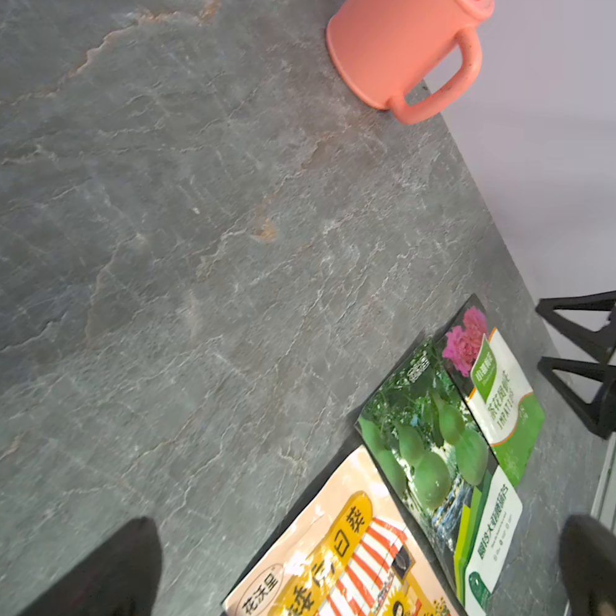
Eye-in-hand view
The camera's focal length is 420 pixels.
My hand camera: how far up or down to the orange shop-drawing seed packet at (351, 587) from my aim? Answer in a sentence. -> In the eye-in-hand camera, the up/down gap between the gripper's aim and the orange shop-drawing seed packet at (351, 587) is 16.5 cm down.
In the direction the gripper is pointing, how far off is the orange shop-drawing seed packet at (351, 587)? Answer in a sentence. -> In the gripper's forward direction, the gap from the tips to the orange shop-drawing seed packet at (351, 587) measures 8.9 cm.
